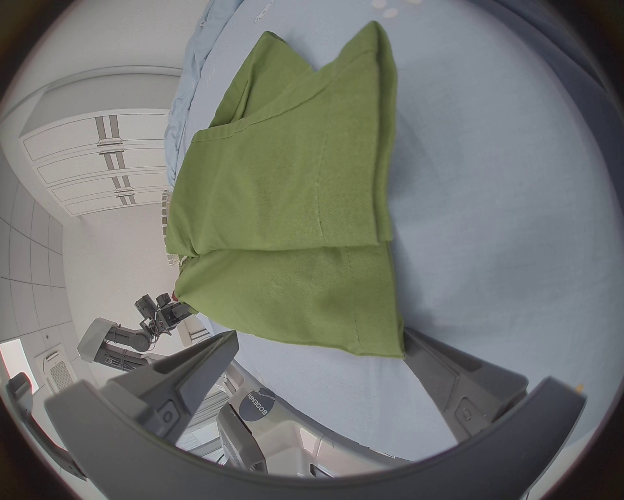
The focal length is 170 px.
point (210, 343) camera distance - 0.069 m
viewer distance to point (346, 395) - 0.108 m
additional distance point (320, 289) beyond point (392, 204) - 0.023 m
